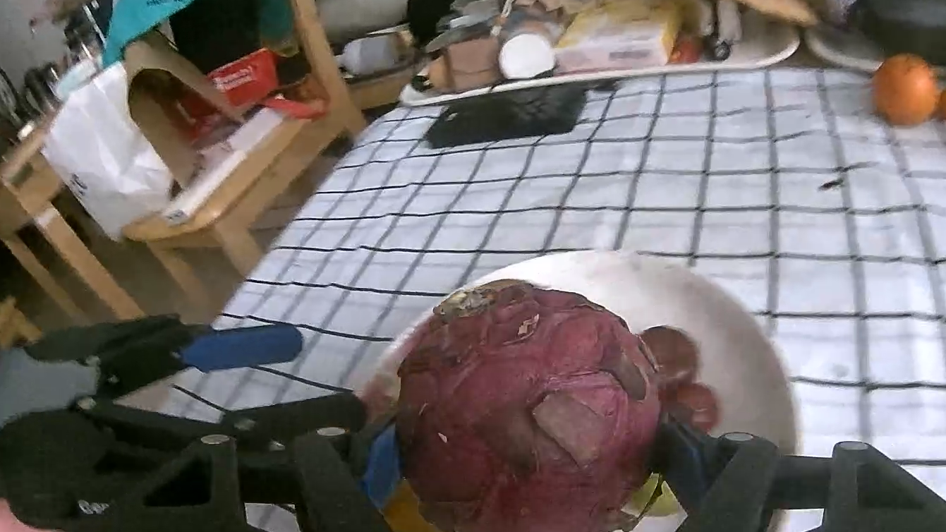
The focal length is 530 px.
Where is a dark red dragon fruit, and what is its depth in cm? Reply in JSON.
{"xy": [528, 413], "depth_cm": 10.2}
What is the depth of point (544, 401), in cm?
10.3
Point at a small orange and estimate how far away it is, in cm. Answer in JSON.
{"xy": [904, 85], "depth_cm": 28.7}
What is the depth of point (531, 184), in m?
0.39
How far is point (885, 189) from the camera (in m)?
0.27
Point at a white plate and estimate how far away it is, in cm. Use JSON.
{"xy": [771, 41], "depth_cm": 42.7}
